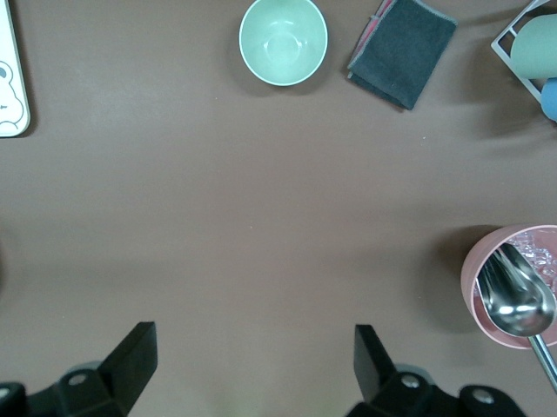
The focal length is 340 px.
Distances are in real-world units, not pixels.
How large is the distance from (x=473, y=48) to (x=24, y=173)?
2.381 feet

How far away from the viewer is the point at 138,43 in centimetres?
49.7

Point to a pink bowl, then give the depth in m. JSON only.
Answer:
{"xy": [473, 269], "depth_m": 0.505}

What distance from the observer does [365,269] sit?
0.57m

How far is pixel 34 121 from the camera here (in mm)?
520

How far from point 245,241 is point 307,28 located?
33.6 centimetres

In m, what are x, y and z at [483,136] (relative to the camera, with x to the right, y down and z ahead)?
(0.320, -0.116, 0.528)

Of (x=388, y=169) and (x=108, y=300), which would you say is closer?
(x=388, y=169)

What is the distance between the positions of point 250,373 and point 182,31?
587 millimetres

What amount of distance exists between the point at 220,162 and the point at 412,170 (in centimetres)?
30.8

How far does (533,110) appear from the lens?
1.705ft

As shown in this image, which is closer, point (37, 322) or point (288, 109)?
point (288, 109)

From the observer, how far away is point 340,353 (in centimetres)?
60.9

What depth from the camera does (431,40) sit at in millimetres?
480

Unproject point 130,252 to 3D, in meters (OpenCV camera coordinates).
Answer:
(-0.253, 0.072, 0.567)

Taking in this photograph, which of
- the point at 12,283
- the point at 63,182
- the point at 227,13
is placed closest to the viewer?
the point at 227,13

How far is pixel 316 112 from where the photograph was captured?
20.46 inches

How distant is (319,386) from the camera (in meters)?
0.62
